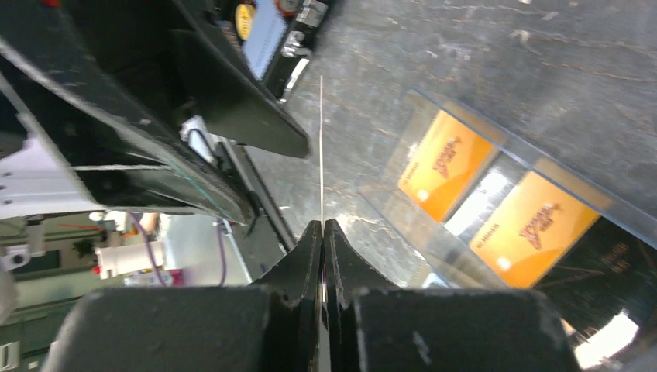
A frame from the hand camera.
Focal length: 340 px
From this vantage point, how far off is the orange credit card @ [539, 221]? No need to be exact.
23 cm
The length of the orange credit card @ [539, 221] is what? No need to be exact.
8 cm
